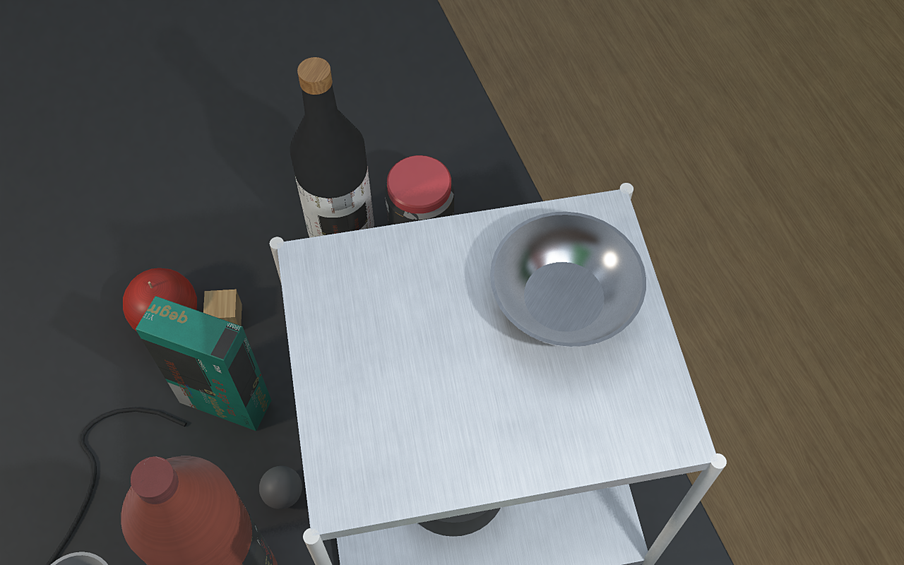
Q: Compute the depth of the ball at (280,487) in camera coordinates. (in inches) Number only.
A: 38.4
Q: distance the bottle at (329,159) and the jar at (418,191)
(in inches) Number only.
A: 5.3
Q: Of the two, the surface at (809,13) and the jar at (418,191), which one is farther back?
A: surface at (809,13)
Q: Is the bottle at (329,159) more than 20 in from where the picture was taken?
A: Yes.
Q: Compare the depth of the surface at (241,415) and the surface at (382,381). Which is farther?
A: surface at (241,415)
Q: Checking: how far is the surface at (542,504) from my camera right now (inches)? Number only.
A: 39.1
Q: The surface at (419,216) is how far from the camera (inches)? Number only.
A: 42.5
